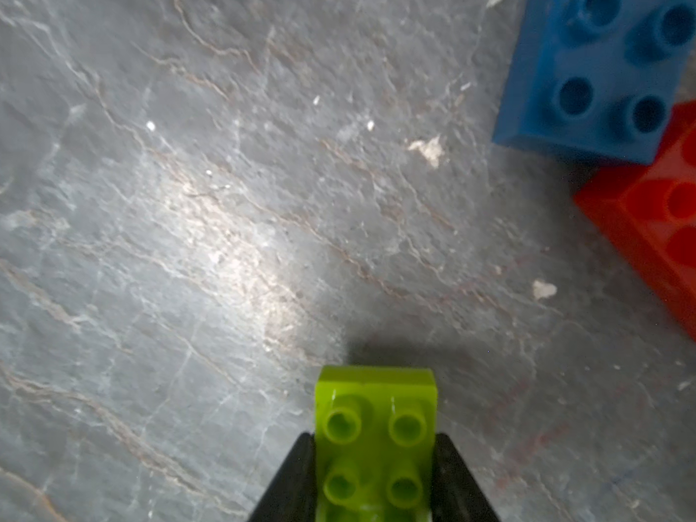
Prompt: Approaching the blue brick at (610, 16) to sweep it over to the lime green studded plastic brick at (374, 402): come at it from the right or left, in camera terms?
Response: right

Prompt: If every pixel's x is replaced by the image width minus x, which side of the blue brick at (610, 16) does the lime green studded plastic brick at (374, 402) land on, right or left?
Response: right

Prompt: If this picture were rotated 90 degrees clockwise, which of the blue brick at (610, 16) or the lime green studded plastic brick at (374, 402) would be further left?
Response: the lime green studded plastic brick

